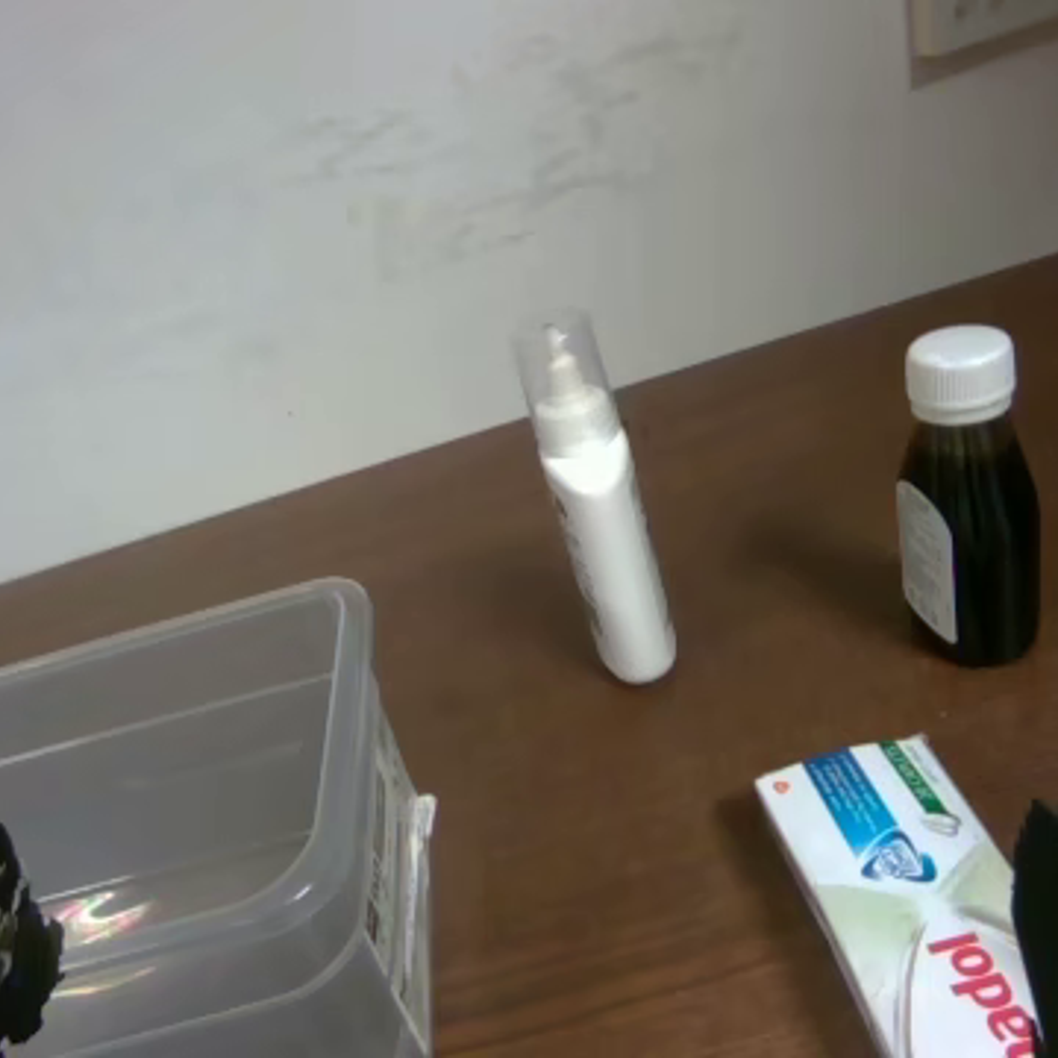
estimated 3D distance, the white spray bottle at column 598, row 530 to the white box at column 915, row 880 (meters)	0.147
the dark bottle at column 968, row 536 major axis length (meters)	0.116
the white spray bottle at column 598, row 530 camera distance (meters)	0.334
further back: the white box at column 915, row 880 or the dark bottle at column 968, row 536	dark bottle
